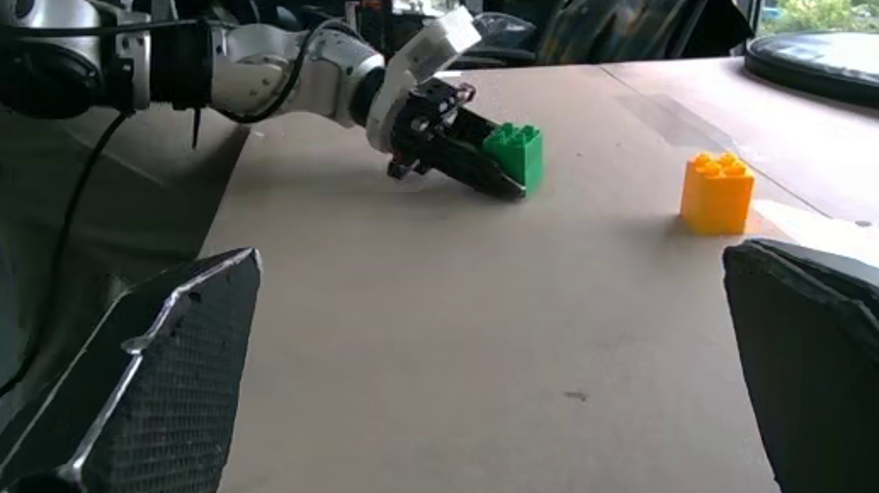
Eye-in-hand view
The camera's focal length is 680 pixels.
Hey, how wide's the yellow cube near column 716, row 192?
3.8 centimeters

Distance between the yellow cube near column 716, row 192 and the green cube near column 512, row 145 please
13.3 centimeters

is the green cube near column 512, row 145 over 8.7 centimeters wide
No

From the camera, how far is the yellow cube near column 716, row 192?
38.8 centimeters

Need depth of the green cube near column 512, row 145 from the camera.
45.5 centimeters

